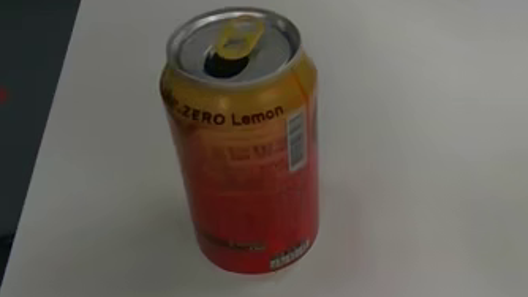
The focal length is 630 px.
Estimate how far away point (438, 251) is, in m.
0.333
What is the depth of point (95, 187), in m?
0.355
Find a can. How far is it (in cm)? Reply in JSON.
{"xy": [241, 109], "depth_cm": 23.9}
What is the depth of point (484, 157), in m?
0.386
